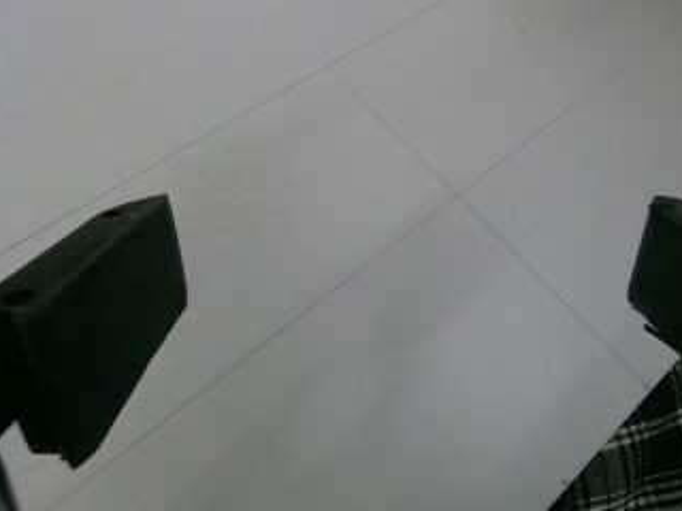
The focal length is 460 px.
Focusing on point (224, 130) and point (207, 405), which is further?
point (224, 130)

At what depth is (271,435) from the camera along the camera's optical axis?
0.159 meters

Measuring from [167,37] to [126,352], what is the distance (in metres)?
0.205

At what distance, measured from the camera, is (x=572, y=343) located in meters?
0.172

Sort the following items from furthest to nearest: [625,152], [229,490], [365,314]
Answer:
[625,152], [365,314], [229,490]

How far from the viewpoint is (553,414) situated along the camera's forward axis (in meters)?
0.162

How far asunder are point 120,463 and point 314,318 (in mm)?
79

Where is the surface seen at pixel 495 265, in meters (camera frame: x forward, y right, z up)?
(0.185, 0.063, -0.004)

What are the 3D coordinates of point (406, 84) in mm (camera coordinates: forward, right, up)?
(222, 32, 83)

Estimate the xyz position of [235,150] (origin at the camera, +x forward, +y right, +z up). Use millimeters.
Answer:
(206, -46, 46)

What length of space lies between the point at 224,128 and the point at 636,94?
20.1cm

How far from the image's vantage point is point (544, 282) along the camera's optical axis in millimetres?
182

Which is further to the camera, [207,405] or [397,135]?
[397,135]

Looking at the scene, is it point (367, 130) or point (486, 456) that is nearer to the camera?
point (486, 456)

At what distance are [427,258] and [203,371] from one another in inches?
3.72

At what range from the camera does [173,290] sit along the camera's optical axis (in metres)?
0.088

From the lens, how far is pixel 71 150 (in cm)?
20.4

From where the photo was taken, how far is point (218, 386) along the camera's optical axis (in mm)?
165

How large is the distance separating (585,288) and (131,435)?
0.177 meters

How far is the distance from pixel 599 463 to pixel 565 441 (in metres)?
0.073

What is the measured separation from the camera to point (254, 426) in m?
0.160

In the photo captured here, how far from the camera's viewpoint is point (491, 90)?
0.220m

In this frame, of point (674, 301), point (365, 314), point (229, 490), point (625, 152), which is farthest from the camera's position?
point (625, 152)
